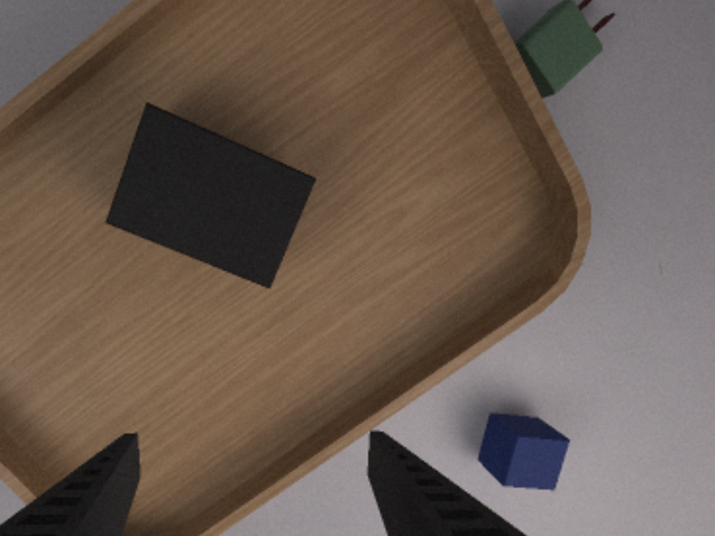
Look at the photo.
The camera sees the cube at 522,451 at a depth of 28.5 cm.
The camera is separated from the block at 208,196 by 20.9 cm.
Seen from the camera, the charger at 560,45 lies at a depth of 27.4 cm.
